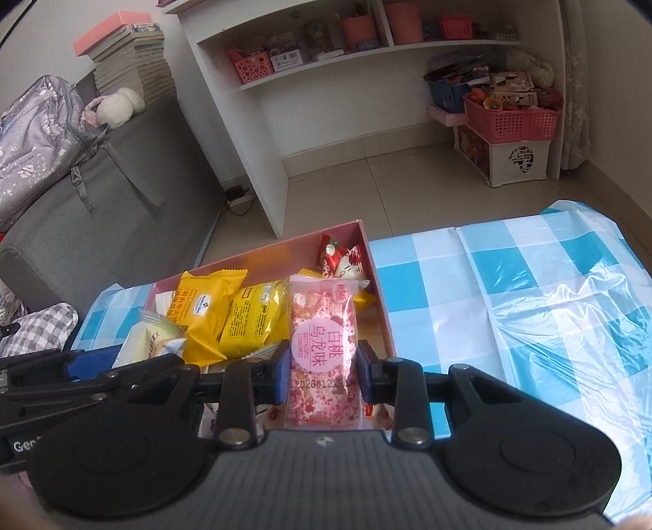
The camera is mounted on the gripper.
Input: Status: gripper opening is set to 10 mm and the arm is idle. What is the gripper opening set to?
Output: 10 mm
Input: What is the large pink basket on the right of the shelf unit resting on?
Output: A white printed box
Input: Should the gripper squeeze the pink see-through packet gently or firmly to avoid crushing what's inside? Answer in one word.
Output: Gently
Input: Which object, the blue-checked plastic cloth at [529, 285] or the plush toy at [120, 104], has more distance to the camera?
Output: The plush toy.
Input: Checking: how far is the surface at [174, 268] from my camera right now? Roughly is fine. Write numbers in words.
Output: Twenty-nine inches.
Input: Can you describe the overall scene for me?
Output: A black gripper reaches toward a pink box of packaged items on a table with a checked cover. Behind it are a white shelf unit holding baskets and containers, and a grey sofa with a bag and a stack of books on it.
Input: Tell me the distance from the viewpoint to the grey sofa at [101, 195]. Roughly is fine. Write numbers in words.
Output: Twenty inches.
